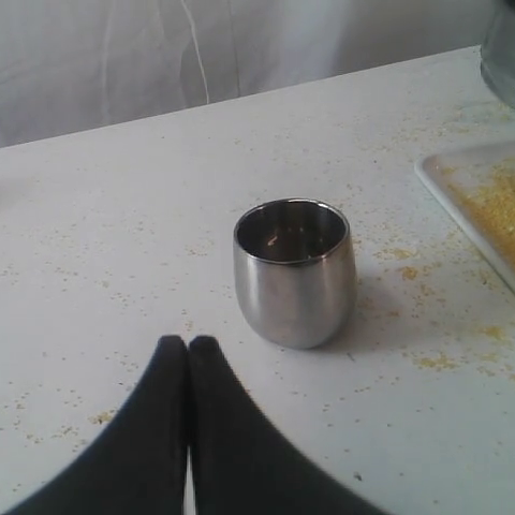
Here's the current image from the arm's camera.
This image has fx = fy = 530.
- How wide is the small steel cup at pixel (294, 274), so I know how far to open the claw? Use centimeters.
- 6.9 cm
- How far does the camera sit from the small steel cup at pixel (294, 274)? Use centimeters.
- 28.3 cm
